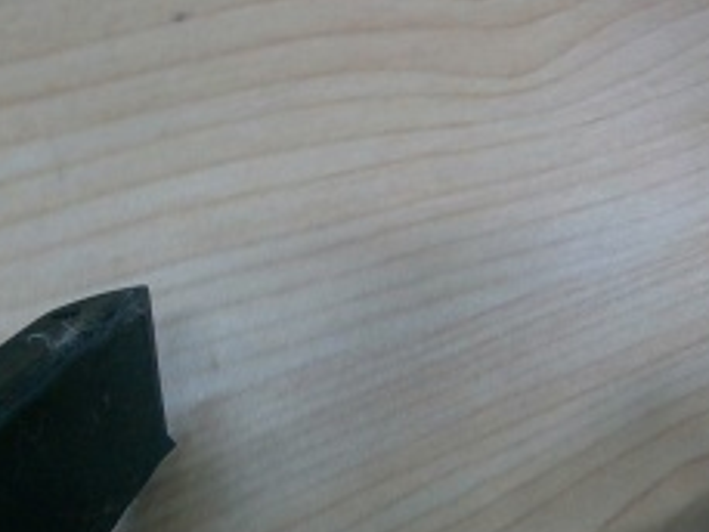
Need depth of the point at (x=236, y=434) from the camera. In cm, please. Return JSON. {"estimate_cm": 10.2}
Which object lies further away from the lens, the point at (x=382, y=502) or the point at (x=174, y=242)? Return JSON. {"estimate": "point at (x=174, y=242)"}
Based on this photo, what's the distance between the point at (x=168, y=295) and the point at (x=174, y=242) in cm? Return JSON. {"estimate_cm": 1.0}
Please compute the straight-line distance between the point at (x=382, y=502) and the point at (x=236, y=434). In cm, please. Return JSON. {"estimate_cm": 2.4}
